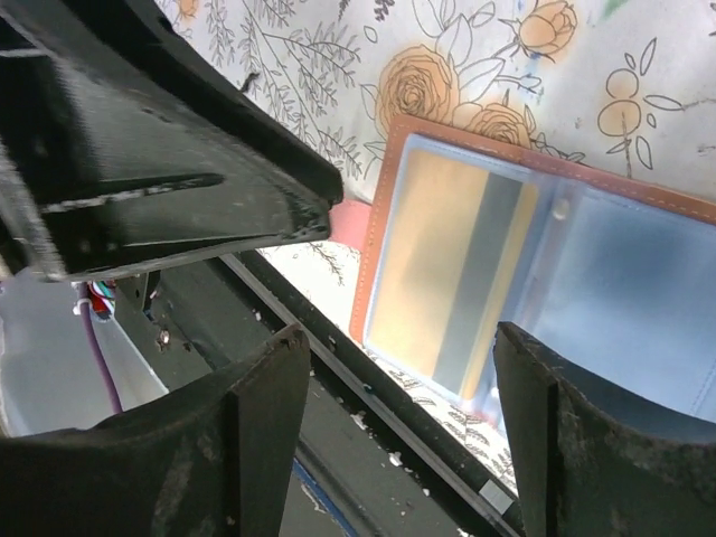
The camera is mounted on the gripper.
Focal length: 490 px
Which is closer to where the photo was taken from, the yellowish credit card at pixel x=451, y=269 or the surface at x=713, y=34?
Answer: surface at x=713, y=34
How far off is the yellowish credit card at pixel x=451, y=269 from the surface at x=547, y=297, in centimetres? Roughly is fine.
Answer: 4
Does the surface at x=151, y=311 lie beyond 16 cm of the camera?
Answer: Yes
